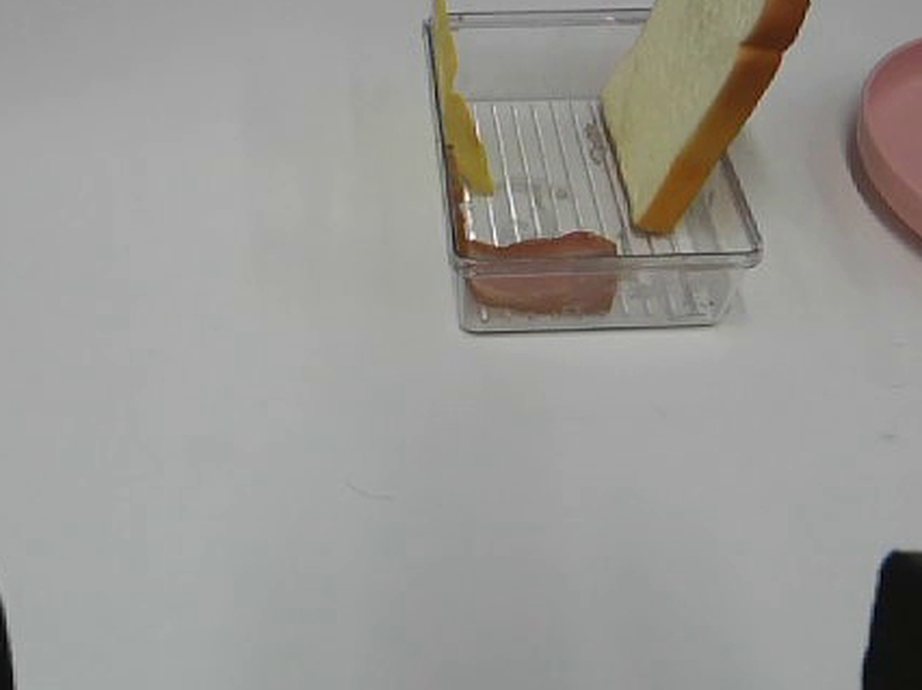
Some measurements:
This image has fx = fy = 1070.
<question>How far should you strafe to line up with the bread slice located at (728, 16)? No need to be exact.</question>
<answer>Right 13 cm.</answer>
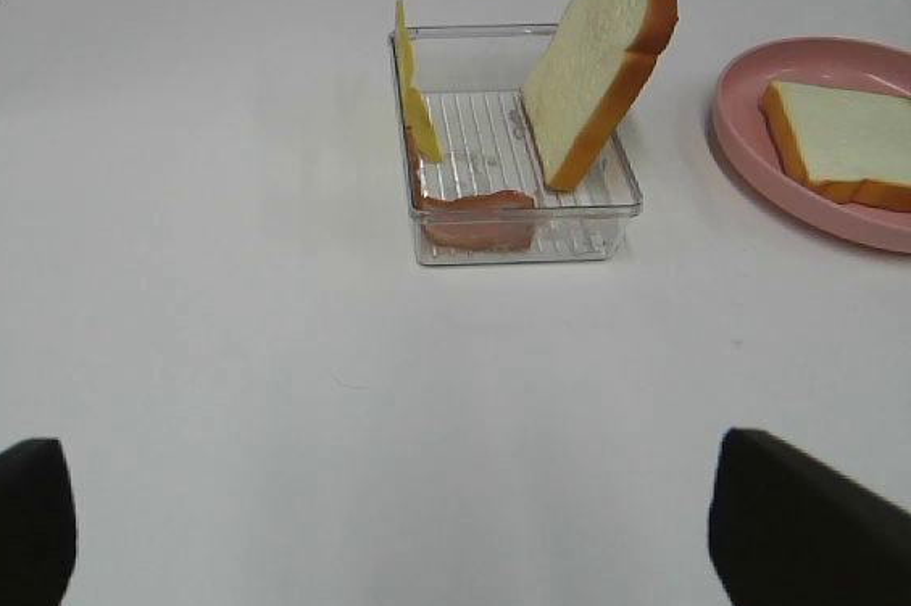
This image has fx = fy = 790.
<question>How far should you strafe to line up with the bread slice located at (586, 81)? No need to be exact.</question>
<answer>Right 12 cm.</answer>
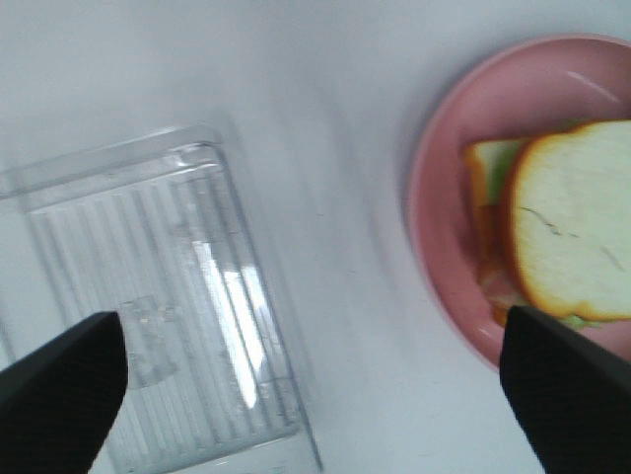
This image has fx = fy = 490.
<question>How far should you strafe to line up with the round pink plate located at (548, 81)? No need to be exact.</question>
<answer>Right 14 cm.</answer>
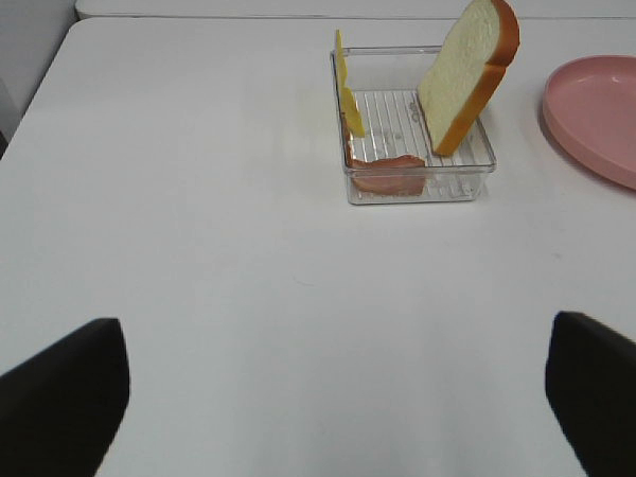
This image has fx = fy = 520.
<question>How far should you strafe to line up with the bread slice located at (456, 89)? No need to be exact.</question>
<answer>Right 12 cm.</answer>
